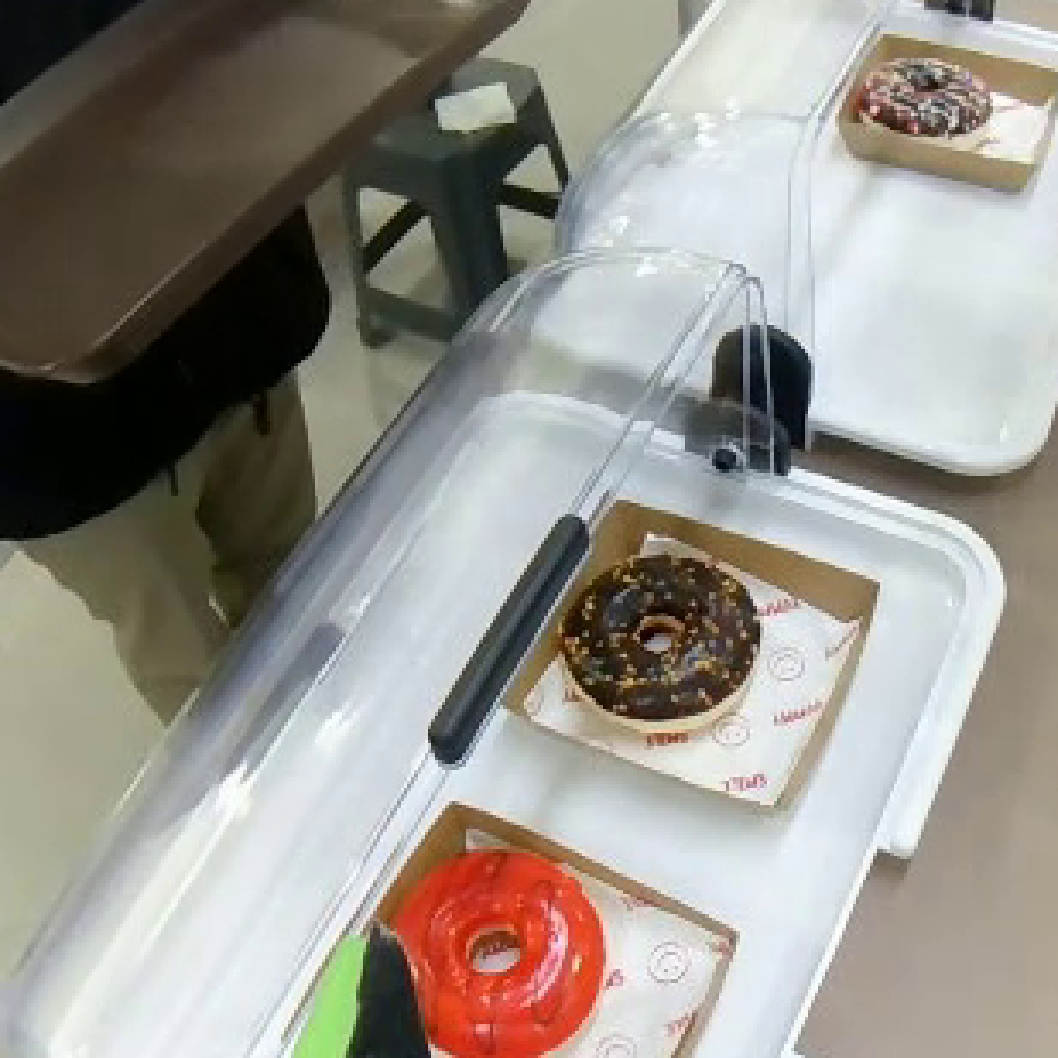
[request] How wide do my fingers need to spread to hold the chocolate donut at (662, 635)? (Unit: meters) Leave out the unit.
[reply] 0.096
[request] What's the as-the-crow-flies distance from the paper at (748, 758) to the chocolate donut at (662, 635)? (Unit: meters) Leave out the unit.
[reply] 0.076
[request] Which is nearer to us in this shot, the red donut at (487, 902) or the chocolate donut at (662, 635)?
[reply] red donut
